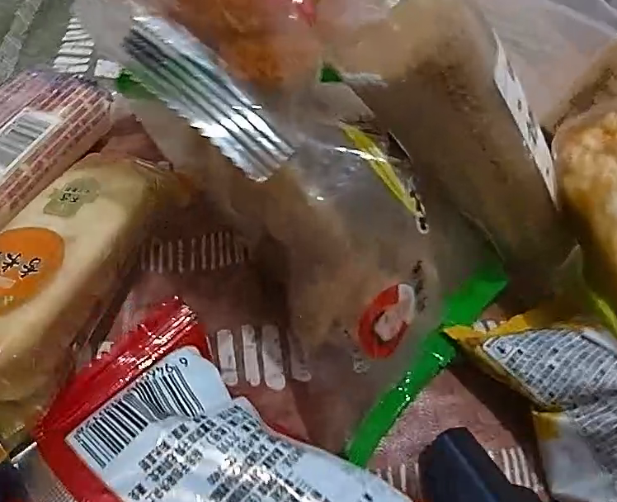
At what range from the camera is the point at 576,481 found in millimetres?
102

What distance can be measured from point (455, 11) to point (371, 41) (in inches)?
0.82

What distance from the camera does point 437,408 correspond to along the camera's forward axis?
0.122 metres

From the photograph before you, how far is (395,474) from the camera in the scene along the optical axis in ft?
0.363

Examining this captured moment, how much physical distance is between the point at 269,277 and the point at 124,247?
0.133ft

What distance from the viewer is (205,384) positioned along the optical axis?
0.098 metres

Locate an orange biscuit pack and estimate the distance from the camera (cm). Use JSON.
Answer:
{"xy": [23, 291], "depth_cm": 9.5}

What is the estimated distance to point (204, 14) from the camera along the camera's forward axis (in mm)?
94

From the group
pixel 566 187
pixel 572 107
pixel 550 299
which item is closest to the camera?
pixel 566 187

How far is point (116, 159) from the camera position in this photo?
0.412ft

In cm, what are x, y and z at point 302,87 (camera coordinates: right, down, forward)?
(0.0, -3.2, 9.6)

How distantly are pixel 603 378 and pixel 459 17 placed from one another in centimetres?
8.6

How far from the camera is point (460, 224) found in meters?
0.133

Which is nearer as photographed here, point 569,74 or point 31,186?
point 31,186

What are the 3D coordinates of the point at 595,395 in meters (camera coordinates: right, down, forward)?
(0.071, 0.032, 0.105)

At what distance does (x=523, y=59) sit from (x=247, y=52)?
16.3 centimetres

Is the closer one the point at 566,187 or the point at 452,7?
the point at 452,7

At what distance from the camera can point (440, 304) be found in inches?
4.95
